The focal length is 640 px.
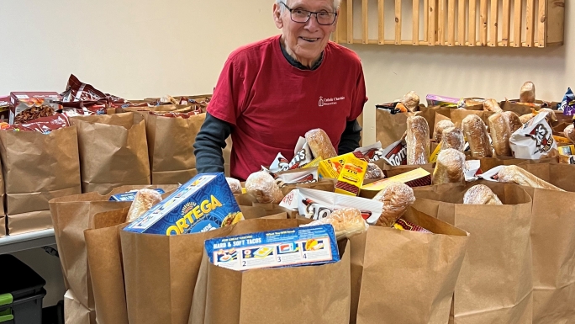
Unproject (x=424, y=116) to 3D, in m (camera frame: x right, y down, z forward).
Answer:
(0.60, -0.20, 2.78)

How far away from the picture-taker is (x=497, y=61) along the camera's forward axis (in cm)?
388

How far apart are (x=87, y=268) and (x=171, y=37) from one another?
329 cm

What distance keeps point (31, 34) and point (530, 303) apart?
11.0 ft

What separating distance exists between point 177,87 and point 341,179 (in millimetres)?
3154

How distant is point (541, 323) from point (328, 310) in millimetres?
634

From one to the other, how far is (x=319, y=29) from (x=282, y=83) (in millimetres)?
254

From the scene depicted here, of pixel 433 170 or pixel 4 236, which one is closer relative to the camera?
pixel 433 170

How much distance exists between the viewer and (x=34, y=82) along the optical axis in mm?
3799

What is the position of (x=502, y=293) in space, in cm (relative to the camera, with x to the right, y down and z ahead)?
(41, 25, 121)

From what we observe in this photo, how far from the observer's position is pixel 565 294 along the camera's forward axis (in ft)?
4.55

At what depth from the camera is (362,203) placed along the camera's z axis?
124 cm

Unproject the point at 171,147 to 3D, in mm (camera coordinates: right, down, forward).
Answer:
(-493, -61, 2694)

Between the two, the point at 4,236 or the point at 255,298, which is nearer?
the point at 255,298

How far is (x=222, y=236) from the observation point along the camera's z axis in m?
1.06

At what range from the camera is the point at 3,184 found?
2.27 meters

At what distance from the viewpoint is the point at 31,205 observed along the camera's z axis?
2.33 m

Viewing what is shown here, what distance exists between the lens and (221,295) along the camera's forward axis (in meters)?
0.92

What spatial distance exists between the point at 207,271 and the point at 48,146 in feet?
5.16

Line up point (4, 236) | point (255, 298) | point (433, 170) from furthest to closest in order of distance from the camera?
1. point (4, 236)
2. point (433, 170)
3. point (255, 298)

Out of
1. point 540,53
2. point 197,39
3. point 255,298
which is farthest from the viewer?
point 197,39

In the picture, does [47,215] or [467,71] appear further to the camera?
[467,71]

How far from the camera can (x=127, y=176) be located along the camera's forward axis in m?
2.51
